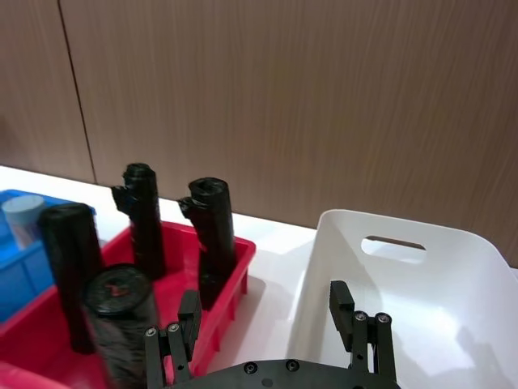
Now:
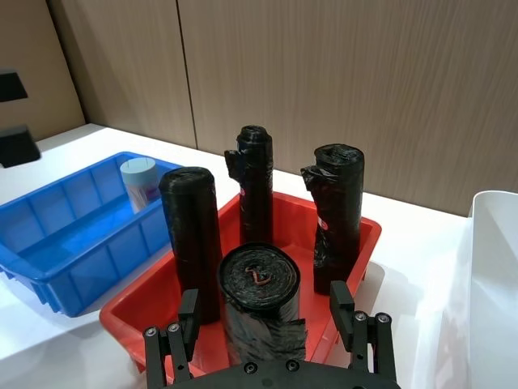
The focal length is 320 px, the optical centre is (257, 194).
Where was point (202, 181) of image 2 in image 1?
[80, 216]
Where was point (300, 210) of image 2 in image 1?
[189, 236]
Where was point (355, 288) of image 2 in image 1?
[227, 300]
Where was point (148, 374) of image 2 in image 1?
on the gripper
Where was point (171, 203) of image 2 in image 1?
[49, 237]
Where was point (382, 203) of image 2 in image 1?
[269, 225]
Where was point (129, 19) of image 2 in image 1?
[16, 56]
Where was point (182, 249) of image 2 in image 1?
[63, 281]
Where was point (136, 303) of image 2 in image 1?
[13, 341]
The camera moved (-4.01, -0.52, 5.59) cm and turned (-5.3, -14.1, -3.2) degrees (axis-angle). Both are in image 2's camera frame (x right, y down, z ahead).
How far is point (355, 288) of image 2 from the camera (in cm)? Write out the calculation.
Same point in image 1: (227, 300)
Lens distortion: small
With the camera's turn undone = (227, 300) rotated by (5.3, 14.1, 3.2) degrees = (301, 269)
Shift in x = 301 − 355 = -54 px
Pixels from centre = 301 − 257 = 44 px
Depth = (focal length × move right − pixels from centre × move ahead) / shift = (320 × (-4.01) − 44 × 5.59) / (-54) = (-1283.2 − 245.96) / (-54) = -1529.16 / (-54) = 28.3 cm
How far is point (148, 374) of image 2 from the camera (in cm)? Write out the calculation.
Same point in image 1: it moves with the camera, so can't triangulate
Depth by eye ≈ 11.7 cm
